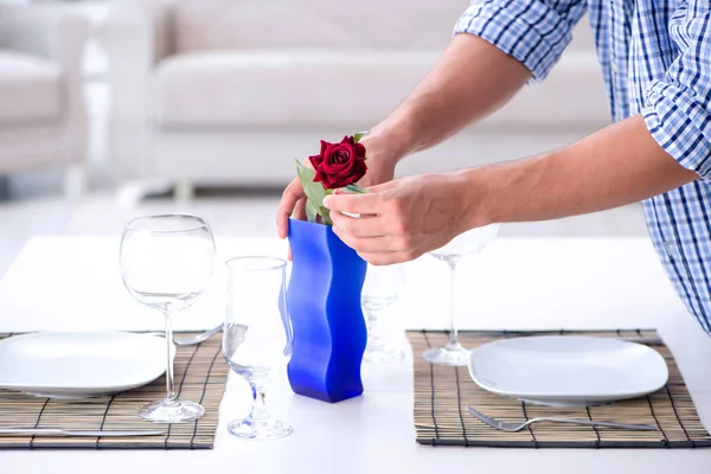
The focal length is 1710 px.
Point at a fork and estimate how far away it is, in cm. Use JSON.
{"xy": [552, 420], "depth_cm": 171.1}
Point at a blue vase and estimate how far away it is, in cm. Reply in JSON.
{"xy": [325, 314], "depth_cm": 178.2}
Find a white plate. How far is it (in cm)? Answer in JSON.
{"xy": [567, 369], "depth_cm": 184.7}
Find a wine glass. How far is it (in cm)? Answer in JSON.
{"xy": [167, 286], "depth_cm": 170.9}
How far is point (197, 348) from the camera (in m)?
1.925
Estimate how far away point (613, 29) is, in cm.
225.5
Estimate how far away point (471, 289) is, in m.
2.191
